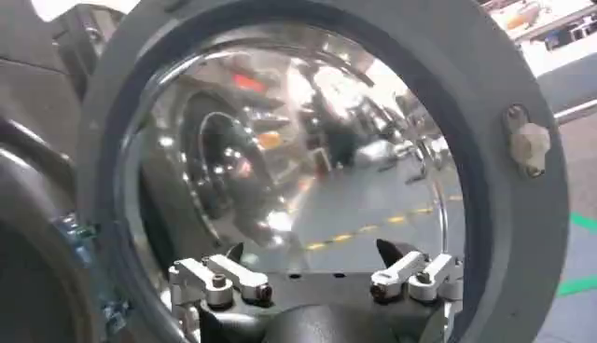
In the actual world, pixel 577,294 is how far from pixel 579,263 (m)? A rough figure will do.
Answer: About 0.15 m apart.
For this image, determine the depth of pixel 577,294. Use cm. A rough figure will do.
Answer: Depth: 75 cm.
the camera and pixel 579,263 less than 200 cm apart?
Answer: yes
